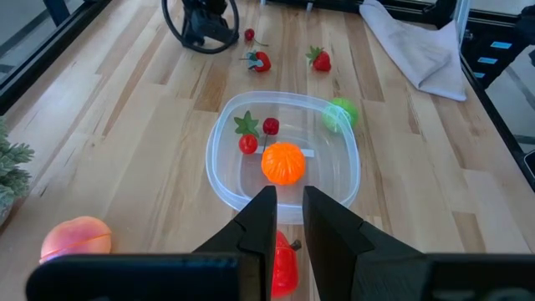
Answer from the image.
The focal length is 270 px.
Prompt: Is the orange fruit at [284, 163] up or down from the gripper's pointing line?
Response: Down

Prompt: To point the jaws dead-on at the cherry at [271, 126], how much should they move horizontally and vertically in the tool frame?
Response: Left 0.9cm, down 3.5cm

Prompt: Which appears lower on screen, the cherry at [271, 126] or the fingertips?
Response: The fingertips

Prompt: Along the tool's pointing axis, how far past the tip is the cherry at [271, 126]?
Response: About 25.7cm

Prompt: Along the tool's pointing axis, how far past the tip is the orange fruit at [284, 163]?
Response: About 19.3cm

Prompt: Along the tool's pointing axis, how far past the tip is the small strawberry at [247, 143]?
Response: About 23.0cm

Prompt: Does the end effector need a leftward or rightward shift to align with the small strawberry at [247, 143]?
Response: Left

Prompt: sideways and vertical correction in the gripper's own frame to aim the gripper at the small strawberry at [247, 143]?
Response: Left 3.9cm, down 5.0cm

